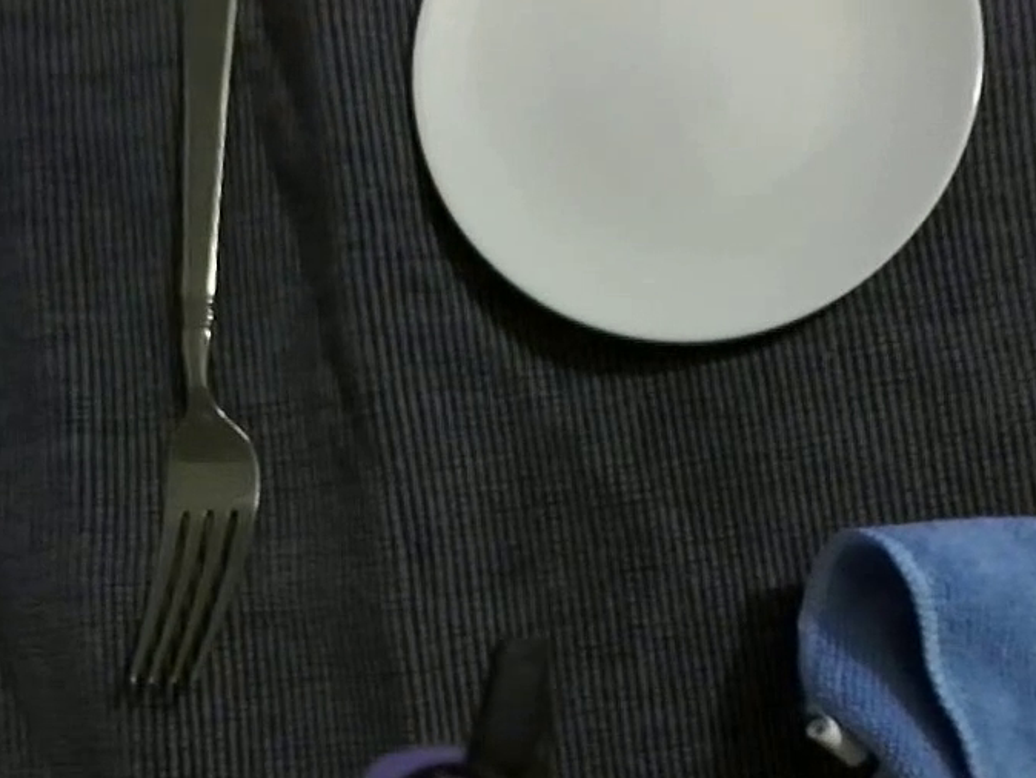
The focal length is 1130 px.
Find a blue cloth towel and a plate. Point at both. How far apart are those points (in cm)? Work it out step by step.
Blue cloth towel: at (993, 628), depth ≈ 24.4 cm
Plate: at (692, 151), depth ≈ 28.5 cm
Difference in the image plane ≈ 13.4 cm
Depth difference = 28.5 - 24.4 = 4.1 cm
Distance = sqrt(difference in the image plane^2 + depth difference^2) = sqrt(13.4^2 + 4.1^2) = 14.0 cm
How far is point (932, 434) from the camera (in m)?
0.282
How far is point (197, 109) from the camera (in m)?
0.301
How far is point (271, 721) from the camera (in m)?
0.295
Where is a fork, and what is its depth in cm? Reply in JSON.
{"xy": [214, 458], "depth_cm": 29.6}
